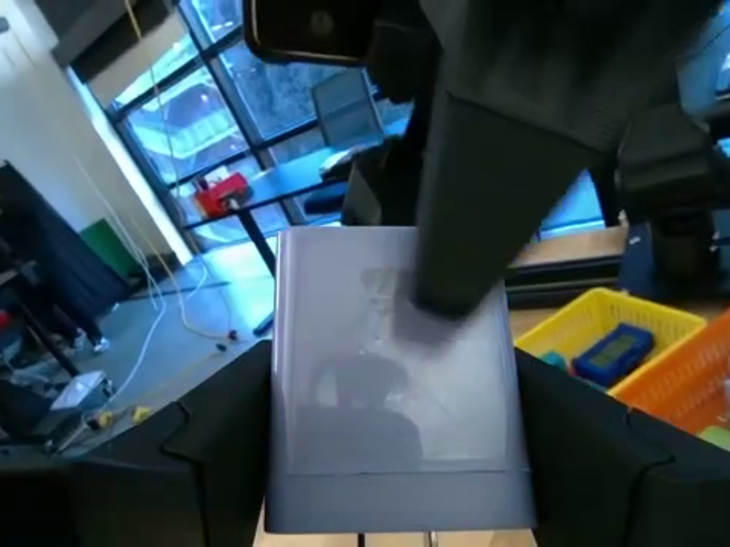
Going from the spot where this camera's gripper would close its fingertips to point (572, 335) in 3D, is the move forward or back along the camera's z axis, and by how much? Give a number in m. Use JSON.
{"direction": "forward", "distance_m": 0.368}

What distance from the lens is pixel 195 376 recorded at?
2833 millimetres

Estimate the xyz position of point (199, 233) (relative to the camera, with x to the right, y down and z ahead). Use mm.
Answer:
(-1677, -407, 4910)

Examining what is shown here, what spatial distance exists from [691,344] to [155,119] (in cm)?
473.2

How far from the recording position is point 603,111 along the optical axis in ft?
0.266

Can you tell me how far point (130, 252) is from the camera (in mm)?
4920

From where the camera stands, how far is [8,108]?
157.11 inches

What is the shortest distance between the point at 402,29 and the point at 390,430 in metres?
0.121

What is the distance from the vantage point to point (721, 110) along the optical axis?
69.6 cm

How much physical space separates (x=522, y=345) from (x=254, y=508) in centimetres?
41.8

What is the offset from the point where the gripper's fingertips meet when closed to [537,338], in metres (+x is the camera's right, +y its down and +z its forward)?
(0.157, 0.041, 0.361)

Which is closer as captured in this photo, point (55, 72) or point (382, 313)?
point (382, 313)

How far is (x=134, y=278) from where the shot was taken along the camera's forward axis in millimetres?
4964

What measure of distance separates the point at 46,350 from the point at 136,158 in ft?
7.399

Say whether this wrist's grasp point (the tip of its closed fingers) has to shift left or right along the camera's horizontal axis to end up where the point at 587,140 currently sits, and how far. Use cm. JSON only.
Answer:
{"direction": "right", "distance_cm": 3.1}

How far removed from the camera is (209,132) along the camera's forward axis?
418.7 centimetres

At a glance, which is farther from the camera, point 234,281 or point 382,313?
point 234,281

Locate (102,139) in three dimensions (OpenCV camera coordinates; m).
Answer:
(-2.464, -1.262, 4.481)

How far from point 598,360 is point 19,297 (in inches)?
128.04

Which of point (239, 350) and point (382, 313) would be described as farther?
point (239, 350)

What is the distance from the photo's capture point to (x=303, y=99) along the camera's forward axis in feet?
11.999

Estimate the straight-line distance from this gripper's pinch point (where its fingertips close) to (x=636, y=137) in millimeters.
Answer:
428

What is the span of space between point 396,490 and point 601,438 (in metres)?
0.032

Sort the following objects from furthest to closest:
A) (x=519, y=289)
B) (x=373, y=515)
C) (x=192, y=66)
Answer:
1. (x=192, y=66)
2. (x=519, y=289)
3. (x=373, y=515)

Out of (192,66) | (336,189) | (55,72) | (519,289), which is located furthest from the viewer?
(55,72)

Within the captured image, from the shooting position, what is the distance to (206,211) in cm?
266.7

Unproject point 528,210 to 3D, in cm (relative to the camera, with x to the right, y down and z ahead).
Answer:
(2.6, -1.0, 8.1)
